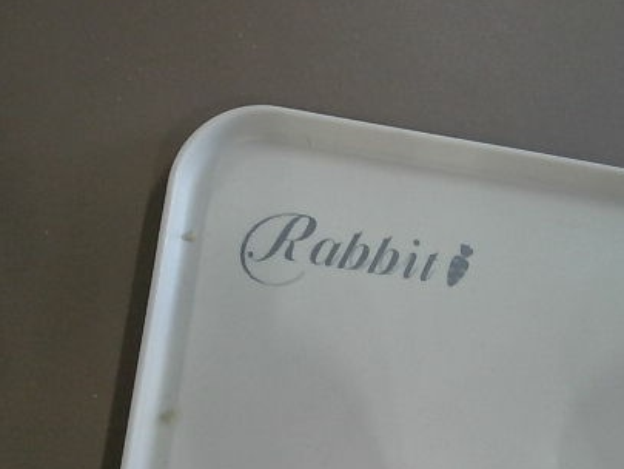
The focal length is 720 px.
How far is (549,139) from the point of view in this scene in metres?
0.311

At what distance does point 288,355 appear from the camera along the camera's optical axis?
10.97 inches

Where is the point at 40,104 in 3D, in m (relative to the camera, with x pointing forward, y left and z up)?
(0.265, 0.103, 0.049)

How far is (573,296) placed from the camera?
1.006 ft

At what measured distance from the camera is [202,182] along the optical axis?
0.274 meters

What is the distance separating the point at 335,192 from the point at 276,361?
71 millimetres

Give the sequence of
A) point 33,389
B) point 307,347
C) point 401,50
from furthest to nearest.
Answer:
point 401,50 > point 307,347 > point 33,389

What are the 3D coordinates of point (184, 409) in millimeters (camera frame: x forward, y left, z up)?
(268, 48, -65)

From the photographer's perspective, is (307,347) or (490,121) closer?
(307,347)

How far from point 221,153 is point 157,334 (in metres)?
0.073

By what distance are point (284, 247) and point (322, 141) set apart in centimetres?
4.5

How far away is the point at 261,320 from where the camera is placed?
0.911ft

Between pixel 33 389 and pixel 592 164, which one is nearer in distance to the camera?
pixel 33 389

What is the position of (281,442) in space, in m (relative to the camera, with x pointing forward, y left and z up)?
(0.274, 0.012, -0.078)

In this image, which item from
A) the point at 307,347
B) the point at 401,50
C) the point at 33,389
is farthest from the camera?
the point at 401,50

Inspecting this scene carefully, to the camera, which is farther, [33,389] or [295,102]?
[295,102]

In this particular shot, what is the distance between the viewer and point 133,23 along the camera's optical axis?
27.6 centimetres

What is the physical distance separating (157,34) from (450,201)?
0.136 m

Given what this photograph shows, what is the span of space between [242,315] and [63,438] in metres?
0.079

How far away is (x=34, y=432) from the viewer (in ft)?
0.845

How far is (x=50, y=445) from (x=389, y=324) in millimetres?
135

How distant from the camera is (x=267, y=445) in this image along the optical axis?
273mm

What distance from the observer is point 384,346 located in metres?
0.287
